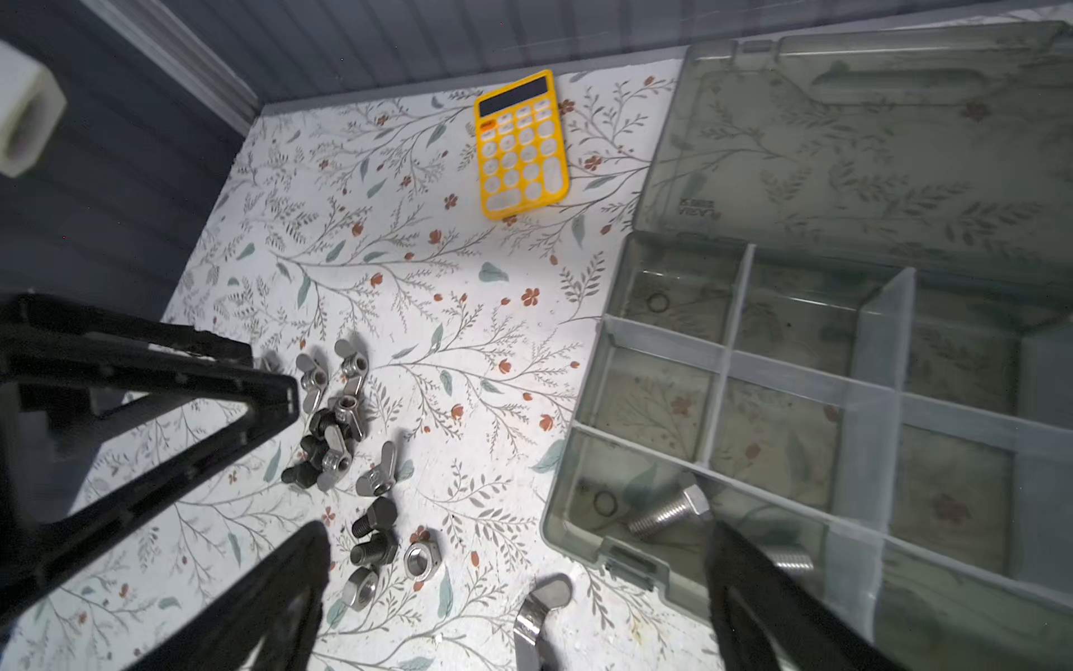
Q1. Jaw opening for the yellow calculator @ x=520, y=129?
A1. 9 cm

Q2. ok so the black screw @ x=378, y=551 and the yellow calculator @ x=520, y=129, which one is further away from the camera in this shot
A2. the yellow calculator

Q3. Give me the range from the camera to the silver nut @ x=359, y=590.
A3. 27 cm

